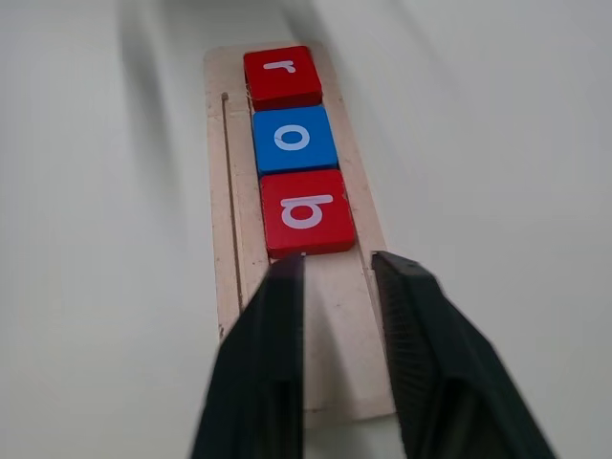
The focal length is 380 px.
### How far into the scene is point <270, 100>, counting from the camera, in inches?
6.4 in

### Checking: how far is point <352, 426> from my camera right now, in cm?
11.7 cm

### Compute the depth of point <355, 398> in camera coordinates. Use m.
0.119 m

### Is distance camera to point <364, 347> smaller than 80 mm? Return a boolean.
false

